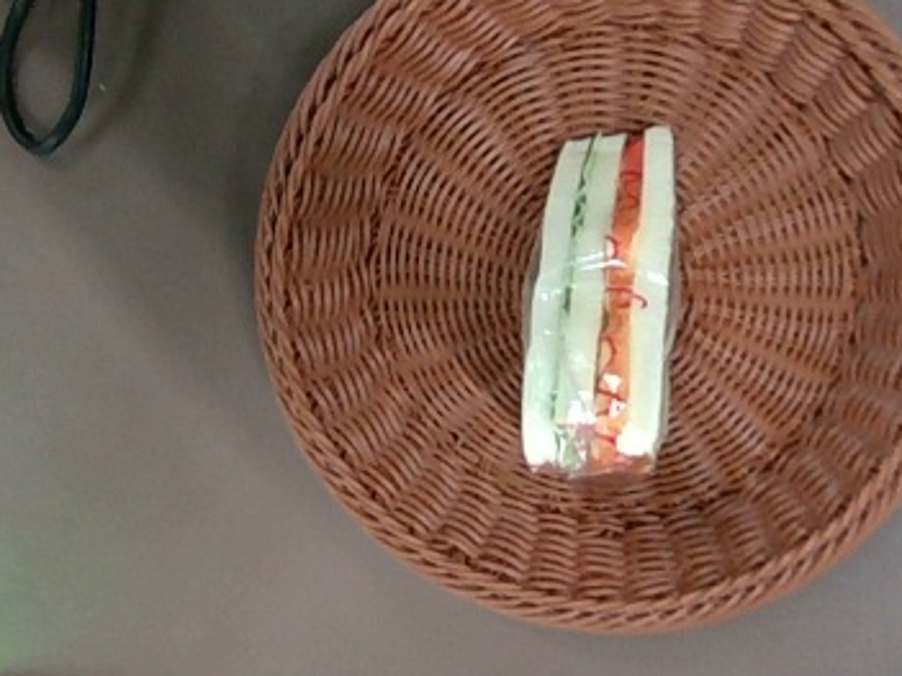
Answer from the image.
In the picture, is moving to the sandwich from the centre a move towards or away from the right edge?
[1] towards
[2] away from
1

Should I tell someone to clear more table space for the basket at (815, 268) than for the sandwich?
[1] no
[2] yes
2

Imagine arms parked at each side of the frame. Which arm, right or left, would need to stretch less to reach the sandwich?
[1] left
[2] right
2

